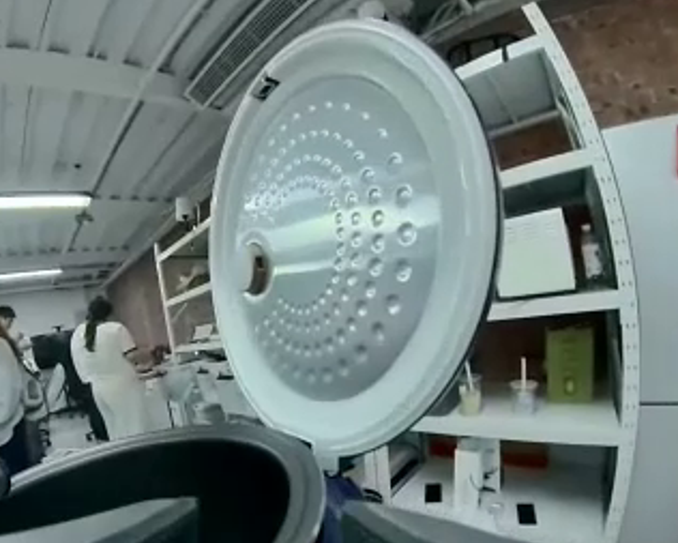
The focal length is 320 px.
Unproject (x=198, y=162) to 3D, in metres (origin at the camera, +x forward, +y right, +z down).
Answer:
(3.140, -1.383, -1.177)

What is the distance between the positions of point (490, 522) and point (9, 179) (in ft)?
13.65

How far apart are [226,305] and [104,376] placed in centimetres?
212.5

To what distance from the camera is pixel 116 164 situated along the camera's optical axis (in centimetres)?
264.6

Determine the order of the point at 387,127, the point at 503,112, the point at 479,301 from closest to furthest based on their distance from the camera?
the point at 479,301 < the point at 387,127 < the point at 503,112

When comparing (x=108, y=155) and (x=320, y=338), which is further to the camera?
(x=108, y=155)

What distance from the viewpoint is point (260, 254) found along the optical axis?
259 mm

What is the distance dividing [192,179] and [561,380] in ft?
12.06

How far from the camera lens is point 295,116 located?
0.22 metres

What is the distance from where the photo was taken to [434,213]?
148 millimetres

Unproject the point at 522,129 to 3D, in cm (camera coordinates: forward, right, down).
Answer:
(158.1, 92.3, -72.4)

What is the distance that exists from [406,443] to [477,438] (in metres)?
0.58

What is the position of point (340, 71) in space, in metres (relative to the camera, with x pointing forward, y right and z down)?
(0.182, 0.004, -0.115)

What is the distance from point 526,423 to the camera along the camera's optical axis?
1.01m

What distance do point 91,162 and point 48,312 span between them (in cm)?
330.2

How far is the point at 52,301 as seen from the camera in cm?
402.0

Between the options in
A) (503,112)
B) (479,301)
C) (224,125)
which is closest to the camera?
(479,301)

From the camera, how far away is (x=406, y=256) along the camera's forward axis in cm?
16.0

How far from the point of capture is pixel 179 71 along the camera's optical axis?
1.95 m

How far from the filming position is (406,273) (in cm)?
16.0

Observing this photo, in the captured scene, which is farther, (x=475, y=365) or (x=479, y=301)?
(x=475, y=365)

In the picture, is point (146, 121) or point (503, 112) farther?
point (146, 121)

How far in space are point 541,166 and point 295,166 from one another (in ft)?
3.50
